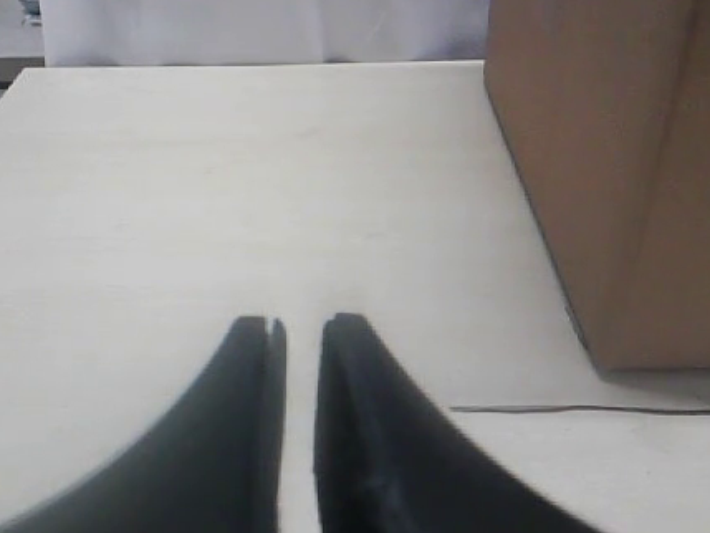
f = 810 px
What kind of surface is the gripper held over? A white tabletop
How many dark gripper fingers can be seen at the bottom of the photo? Two fingers
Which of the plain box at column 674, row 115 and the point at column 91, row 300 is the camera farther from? the point at column 91, row 300
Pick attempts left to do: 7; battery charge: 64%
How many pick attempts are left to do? There are 7 pick attempts left to do.
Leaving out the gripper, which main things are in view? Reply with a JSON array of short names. ["white table", "brown box", "whitish sheet in the background"]
